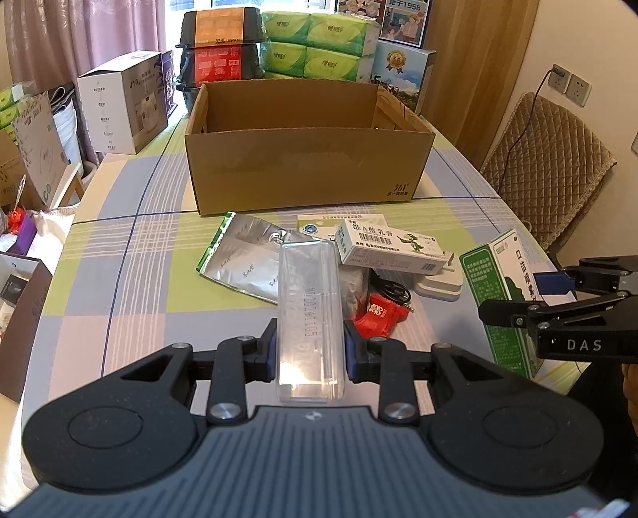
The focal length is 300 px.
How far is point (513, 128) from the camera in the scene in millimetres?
807

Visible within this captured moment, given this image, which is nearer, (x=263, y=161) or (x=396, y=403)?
(x=396, y=403)

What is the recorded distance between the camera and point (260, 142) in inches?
13.04

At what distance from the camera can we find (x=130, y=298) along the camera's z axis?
0.30m

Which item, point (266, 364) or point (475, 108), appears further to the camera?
point (475, 108)

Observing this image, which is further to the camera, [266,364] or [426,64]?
[426,64]

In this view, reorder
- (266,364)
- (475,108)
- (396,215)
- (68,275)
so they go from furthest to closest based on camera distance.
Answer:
(475,108), (396,215), (68,275), (266,364)

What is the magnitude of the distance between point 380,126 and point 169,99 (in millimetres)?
482

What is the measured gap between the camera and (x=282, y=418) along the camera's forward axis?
5.8 centimetres

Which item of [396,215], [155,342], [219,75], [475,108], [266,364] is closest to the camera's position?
[266,364]

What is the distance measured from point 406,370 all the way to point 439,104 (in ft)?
3.27

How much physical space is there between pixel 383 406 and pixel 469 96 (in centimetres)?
108.7

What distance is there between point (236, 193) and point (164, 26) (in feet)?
4.26

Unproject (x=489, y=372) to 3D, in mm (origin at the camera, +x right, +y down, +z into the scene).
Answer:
(52, 35, 72)

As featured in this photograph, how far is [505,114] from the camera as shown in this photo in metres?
0.89

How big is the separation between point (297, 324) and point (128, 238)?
1.135 ft

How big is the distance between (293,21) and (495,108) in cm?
82.2

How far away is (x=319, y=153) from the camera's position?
362 mm

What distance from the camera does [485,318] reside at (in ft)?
0.60

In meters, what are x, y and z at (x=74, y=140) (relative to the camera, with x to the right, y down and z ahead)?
(-1.216, -0.573, 1.064)

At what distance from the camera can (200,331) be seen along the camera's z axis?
287mm

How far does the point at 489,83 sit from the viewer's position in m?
0.79

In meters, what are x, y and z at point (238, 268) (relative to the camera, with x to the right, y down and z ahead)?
(-0.080, 0.016, 0.310)
